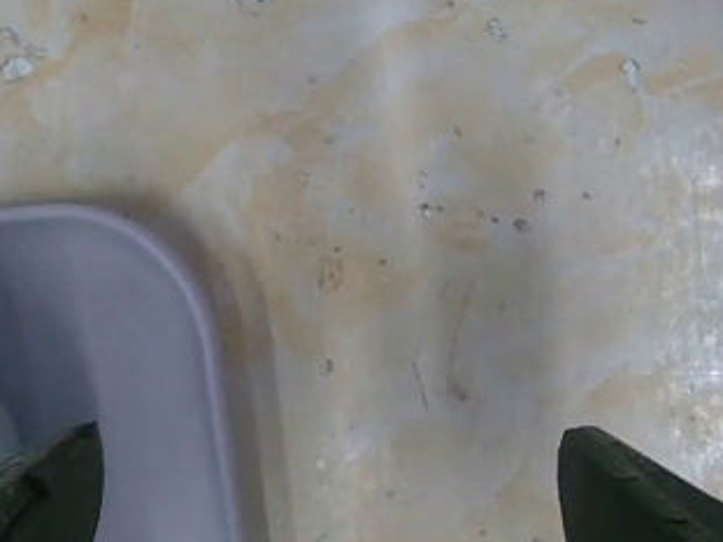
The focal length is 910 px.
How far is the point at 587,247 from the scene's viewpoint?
201 mm

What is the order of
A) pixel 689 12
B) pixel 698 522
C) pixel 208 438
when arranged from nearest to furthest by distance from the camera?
pixel 698 522
pixel 689 12
pixel 208 438

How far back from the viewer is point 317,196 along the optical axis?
0.21 m

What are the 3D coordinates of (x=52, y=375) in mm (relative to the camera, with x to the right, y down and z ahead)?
(-75, 25, 218)

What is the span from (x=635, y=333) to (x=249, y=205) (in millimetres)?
91

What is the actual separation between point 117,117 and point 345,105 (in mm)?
53

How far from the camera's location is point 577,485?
0.454ft

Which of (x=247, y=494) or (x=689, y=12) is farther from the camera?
(x=247, y=494)

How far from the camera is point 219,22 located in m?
0.21

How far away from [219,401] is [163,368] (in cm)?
1.6

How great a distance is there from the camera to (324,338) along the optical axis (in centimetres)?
21.1

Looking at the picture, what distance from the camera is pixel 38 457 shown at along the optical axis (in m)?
0.13

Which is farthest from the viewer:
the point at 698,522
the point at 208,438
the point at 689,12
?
the point at 208,438

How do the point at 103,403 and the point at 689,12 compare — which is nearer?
the point at 689,12

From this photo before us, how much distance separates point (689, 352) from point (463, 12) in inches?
3.50

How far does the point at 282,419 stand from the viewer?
21.4 centimetres

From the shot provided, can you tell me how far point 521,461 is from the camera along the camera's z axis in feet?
0.68

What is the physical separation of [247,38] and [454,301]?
75mm

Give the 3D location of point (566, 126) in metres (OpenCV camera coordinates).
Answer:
(0.044, -0.031, 0.199)

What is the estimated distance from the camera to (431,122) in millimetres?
203

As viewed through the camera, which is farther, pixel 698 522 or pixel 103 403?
pixel 103 403

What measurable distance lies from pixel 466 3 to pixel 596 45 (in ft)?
0.10

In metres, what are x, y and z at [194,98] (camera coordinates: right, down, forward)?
(-0.038, -0.039, 0.209)
